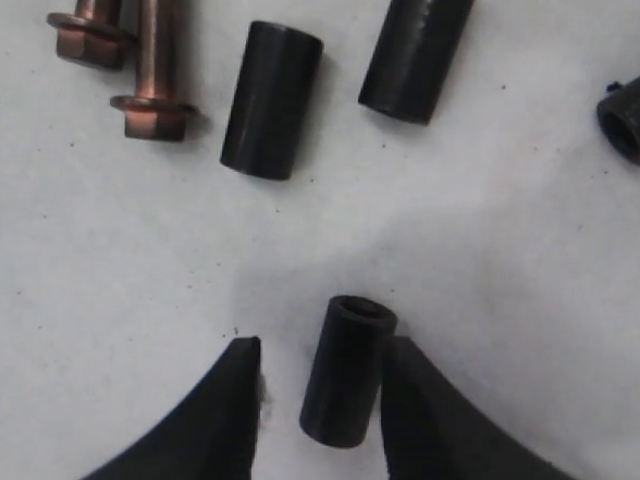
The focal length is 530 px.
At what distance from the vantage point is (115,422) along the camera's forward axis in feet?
0.527

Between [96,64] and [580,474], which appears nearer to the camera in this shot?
[96,64]

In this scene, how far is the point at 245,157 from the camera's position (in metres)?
0.128

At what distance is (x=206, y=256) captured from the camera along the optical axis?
5.83 inches

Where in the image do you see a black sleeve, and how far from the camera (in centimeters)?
[346,370], 13.3 centimeters

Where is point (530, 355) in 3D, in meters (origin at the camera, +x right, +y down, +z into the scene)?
(0.057, 0.031, 0.147)

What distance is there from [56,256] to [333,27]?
9.8 centimetres

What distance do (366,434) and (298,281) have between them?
49 millimetres

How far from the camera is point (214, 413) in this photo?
0.087m

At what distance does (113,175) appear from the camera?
0.476 feet

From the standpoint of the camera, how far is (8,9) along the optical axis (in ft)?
0.452

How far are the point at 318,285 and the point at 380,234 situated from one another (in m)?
0.022

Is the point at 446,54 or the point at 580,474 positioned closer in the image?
the point at 446,54

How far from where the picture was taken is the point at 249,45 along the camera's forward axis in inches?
4.95

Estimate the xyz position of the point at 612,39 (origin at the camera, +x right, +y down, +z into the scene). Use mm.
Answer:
(71, -49, 129)

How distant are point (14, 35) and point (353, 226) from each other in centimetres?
10.2

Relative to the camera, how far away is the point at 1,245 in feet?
0.498
